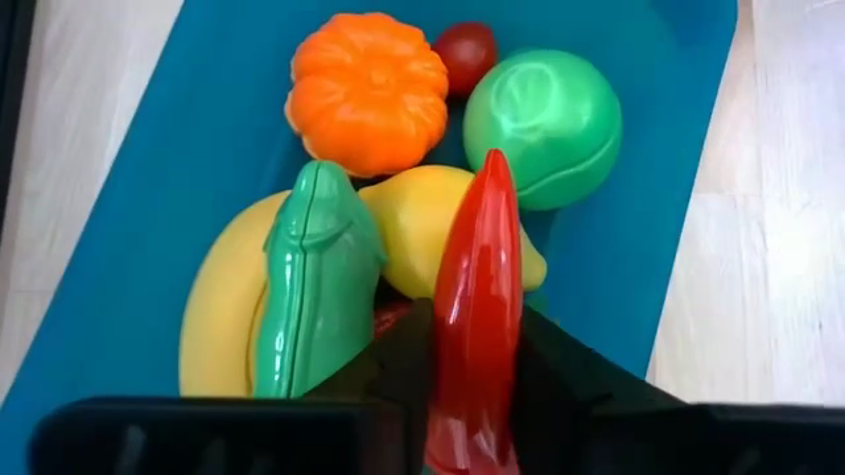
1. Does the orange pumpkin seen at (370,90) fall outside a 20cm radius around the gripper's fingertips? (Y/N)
N
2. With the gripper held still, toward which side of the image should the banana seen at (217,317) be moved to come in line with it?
right
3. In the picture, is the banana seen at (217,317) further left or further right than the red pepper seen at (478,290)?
left
